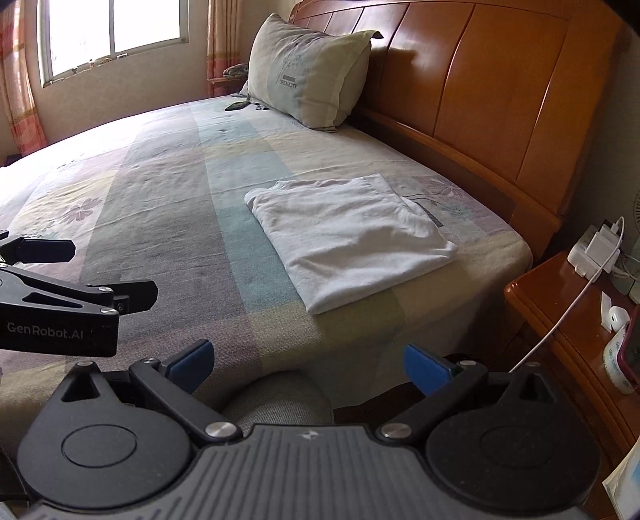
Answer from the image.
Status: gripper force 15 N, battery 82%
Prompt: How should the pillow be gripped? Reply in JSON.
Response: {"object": "pillow", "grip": "pinch a corner or edge of the fabric", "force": "gentle but firm", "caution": "avoid scraping the headboard"}

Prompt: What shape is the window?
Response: The window looks rectangular.

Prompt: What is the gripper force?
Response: It is 15 N.

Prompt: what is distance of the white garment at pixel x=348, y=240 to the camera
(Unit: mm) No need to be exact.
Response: 378

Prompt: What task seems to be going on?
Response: Someone seems to be using a gripper to fold or handle a piece of cloth on a bed.

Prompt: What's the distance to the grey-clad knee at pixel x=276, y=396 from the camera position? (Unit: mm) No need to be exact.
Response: 280

